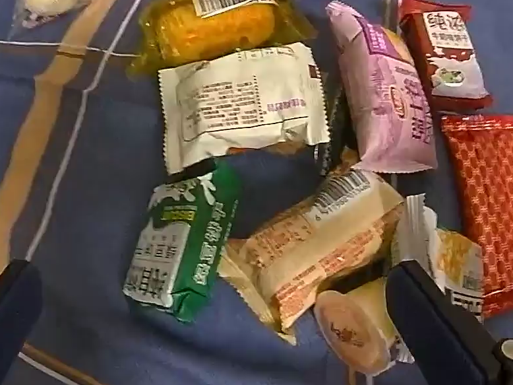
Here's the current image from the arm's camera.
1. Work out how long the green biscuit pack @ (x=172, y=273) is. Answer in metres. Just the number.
0.063
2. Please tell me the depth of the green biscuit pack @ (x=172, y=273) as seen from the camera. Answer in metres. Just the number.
0.165
